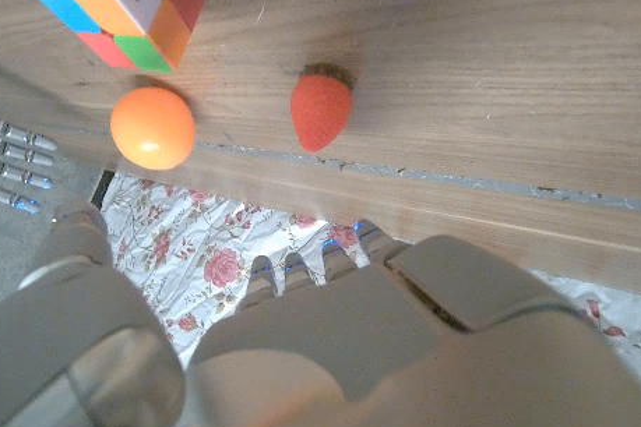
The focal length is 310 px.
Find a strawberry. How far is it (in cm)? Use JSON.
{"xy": [320, 109], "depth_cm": 19.4}
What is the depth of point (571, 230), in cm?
29.8
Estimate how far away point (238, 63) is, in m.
0.23
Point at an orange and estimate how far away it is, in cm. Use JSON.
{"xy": [154, 126], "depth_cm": 27.7}
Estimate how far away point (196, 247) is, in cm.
71.9
